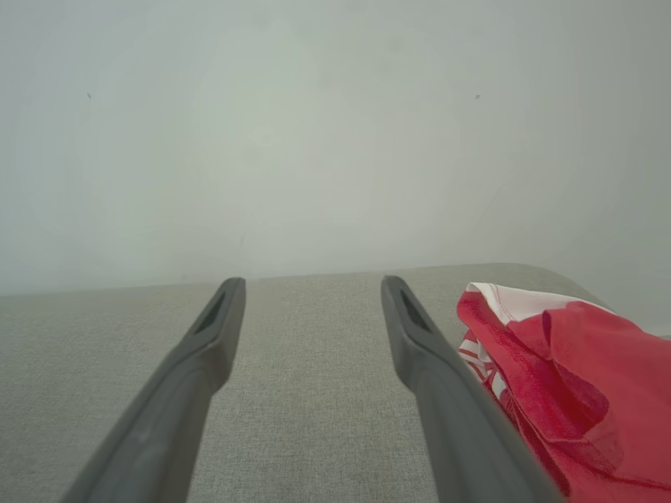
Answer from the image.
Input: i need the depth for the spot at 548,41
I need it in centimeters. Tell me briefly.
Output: The spot at 548,41 has a depth from the camera of 44.2 cm.
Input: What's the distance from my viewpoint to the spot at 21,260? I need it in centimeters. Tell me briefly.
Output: Along the camera's viewing axis, the spot at 21,260 is 54.7 cm out.
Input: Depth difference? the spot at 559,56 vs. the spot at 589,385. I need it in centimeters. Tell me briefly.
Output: The spot at 559,56 is farther from the camera than the spot at 589,385 by 30.3 cm.
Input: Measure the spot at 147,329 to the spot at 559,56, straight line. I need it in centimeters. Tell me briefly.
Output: The distance from the spot at 147,329 to the spot at 559,56 is 59.8 cm.
